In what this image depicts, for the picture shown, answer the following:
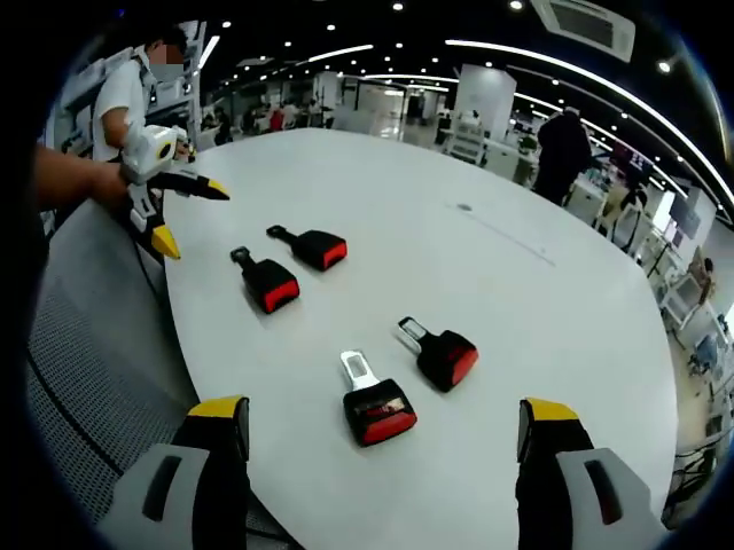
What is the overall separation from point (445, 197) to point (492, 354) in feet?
1.54

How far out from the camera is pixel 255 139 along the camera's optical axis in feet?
4.08

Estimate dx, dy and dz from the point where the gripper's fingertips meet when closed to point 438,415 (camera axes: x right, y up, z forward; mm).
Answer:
(56, -62, 77)

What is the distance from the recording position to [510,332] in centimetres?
28.4

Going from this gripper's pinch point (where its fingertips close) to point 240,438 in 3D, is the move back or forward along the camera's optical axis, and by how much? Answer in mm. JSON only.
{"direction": "back", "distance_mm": 54}

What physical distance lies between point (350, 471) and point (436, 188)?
684mm

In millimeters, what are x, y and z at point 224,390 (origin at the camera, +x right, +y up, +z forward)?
(-151, -105, 193)

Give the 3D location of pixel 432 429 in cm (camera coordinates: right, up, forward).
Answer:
(5.3, -13.3, 19.2)

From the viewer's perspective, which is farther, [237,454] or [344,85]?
[344,85]

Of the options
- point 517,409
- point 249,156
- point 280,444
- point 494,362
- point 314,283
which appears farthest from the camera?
point 249,156

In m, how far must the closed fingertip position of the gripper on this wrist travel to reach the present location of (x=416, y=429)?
0.10

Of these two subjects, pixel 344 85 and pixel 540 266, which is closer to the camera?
pixel 540 266

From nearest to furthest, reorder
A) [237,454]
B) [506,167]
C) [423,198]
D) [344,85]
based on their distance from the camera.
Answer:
[237,454]
[423,198]
[506,167]
[344,85]

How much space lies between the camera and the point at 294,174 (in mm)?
648

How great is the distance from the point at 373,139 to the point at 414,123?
4.63 meters

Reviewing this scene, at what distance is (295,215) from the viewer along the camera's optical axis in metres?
0.45

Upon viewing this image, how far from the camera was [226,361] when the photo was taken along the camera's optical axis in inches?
8.54

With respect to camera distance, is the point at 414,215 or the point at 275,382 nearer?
the point at 275,382

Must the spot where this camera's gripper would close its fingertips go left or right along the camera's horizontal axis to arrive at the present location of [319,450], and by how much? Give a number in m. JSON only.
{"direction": "left", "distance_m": 0.052}

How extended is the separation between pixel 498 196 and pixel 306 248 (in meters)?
0.67

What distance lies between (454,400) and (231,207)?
0.56 metres

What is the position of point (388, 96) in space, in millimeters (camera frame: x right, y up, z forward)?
(295, 4290, 4342)

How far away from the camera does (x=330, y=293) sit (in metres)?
0.31

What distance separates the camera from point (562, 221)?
2.180 ft

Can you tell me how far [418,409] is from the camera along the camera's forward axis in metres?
0.21

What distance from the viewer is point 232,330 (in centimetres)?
24.7
